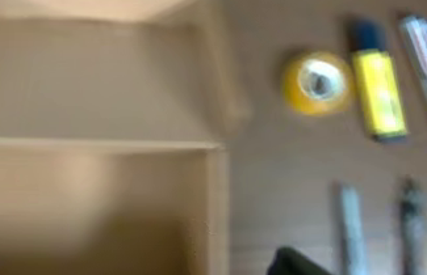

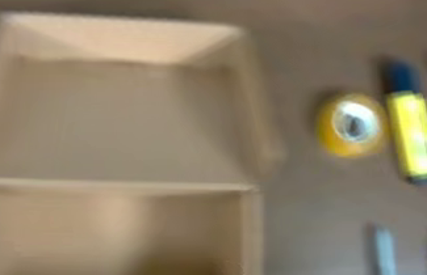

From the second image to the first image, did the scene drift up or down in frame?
Up.

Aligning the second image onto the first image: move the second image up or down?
Up.

